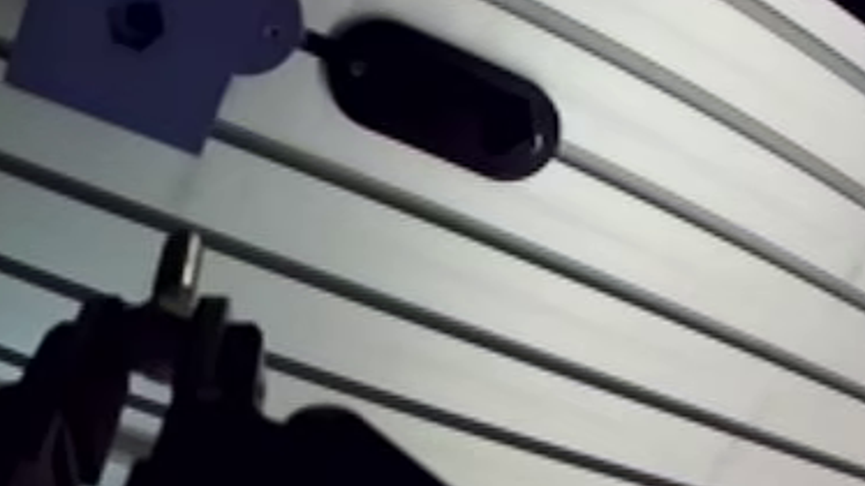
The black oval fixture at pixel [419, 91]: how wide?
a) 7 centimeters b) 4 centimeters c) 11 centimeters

b)

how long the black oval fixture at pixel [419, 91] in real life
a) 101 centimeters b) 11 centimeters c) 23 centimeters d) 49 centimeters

b)

